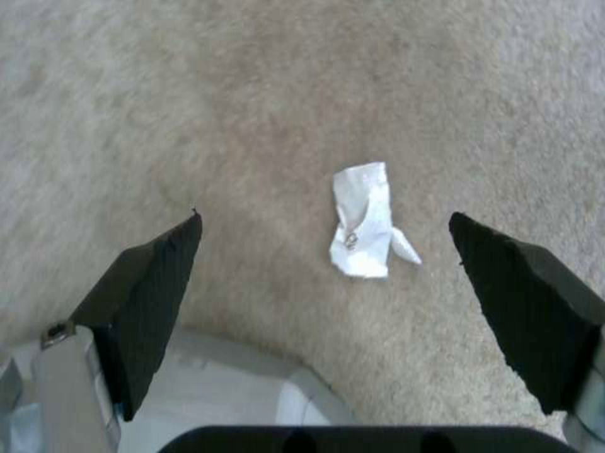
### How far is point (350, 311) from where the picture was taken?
approximately 0.293 metres

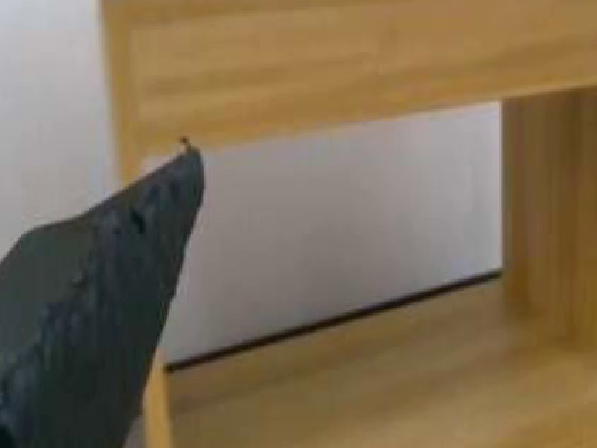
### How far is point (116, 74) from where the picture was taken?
approximately 0.518 metres

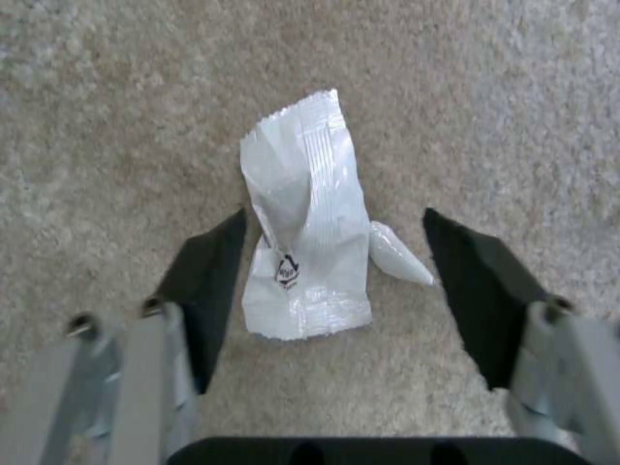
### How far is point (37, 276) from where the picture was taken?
approximately 0.133 metres

